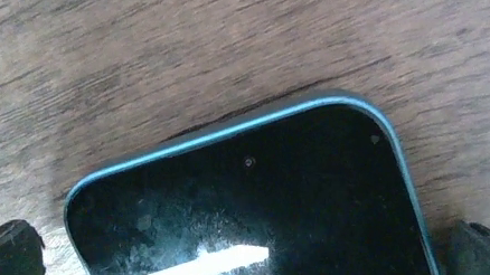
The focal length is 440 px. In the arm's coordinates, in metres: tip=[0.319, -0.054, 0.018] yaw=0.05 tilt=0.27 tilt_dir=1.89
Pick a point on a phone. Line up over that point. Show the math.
Phone: pixel (265, 236)
Where the gripper would land: (244, 249)
Error right in the picture: about 0.005 m
Error up in the picture: about 0.005 m
Picture right, in the arm's axes = (cos(yaw), sin(yaw)) = (cos(0.05), sin(0.05)) = (0.999, 0.050)
Picture up, in the arm's axes = (-sin(yaw), cos(yaw)) = (-0.050, 0.999)
Move = error right * picture right + error up * picture up = 0.005 * (0.999, 0.050) + 0.005 * (-0.050, 0.999) = (0.005, 0.005) m
Goal = tip + move = (0.319, -0.054) + (0.005, 0.005) = (0.324, -0.049) m
Distance to move = sqrt(0.005^2 + 0.005^2) = 0.007 m
Lined up already (within 0.02 m)? 0.007 < 0.02, so yes
